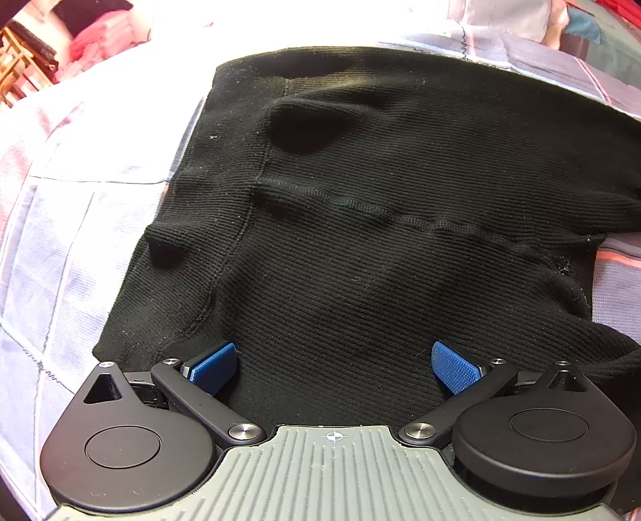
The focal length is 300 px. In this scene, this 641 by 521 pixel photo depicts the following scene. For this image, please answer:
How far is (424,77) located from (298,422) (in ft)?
0.79

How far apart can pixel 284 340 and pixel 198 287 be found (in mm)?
58

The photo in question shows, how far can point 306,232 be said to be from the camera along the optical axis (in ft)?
0.55

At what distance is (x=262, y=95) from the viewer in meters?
0.20

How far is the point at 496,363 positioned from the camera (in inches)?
3.77

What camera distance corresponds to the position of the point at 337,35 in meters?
0.21

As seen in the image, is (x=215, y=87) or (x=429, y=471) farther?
(x=215, y=87)

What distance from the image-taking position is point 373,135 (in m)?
0.18

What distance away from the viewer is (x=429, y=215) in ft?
0.53

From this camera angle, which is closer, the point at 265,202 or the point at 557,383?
the point at 557,383

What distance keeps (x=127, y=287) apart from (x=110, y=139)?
0.591ft

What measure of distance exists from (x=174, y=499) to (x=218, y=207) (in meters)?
0.17

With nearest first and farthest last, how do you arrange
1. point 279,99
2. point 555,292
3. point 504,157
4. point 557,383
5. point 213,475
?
point 213,475 < point 557,383 < point 555,292 < point 504,157 < point 279,99

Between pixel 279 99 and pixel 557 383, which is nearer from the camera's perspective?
pixel 557 383

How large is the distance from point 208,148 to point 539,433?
0.23 meters

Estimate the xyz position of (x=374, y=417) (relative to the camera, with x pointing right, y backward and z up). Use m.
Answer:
(0.020, -0.129, -0.069)

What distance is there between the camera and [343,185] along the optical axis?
174mm

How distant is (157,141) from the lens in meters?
0.21

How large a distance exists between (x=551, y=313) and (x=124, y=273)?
270 millimetres

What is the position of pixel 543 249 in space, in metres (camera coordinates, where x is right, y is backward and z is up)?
(0.120, -0.140, 0.013)

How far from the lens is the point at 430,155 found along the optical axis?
16.8 cm

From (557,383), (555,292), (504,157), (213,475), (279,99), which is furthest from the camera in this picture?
(279,99)

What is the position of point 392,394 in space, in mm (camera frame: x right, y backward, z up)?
(29, -131, -58)
